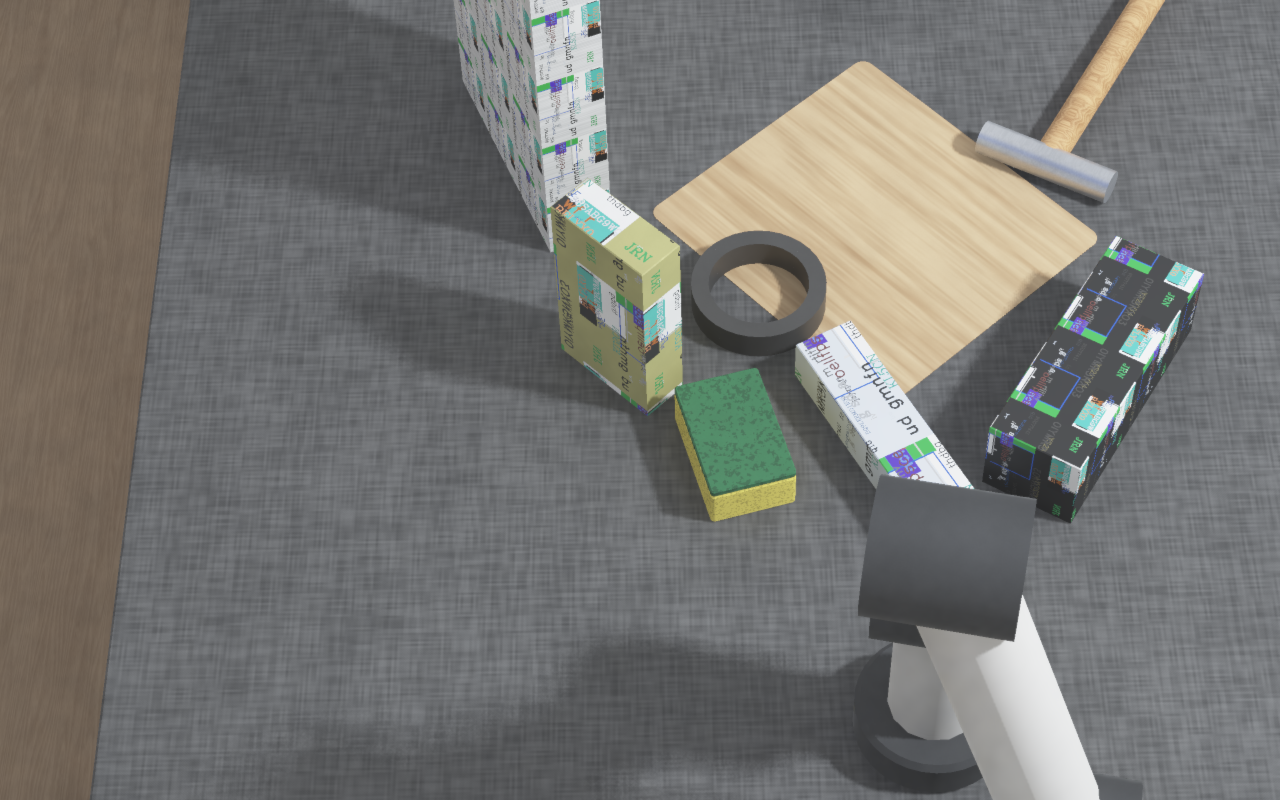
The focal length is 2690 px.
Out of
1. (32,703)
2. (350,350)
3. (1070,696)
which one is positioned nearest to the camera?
(1070,696)

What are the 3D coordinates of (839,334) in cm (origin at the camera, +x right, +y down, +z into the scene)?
(14.7, -4.8, 198.4)

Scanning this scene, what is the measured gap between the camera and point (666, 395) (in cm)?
199.5

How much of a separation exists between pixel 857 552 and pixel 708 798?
0.730ft

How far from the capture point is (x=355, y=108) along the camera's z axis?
7.150ft

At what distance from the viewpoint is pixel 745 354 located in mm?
2022

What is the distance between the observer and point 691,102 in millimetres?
2174

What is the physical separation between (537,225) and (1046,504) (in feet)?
1.511

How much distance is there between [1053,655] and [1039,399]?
182 millimetres

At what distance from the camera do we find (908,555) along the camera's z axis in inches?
58.24

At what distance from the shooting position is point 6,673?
2777 mm

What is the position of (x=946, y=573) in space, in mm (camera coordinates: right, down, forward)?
(168, 95, 1477)

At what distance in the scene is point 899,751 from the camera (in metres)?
1.786

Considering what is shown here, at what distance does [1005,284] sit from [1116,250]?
0.104 meters

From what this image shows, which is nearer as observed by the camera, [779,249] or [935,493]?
[935,493]

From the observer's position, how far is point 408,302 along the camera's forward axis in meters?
2.061

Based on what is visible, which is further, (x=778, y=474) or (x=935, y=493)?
(x=778, y=474)
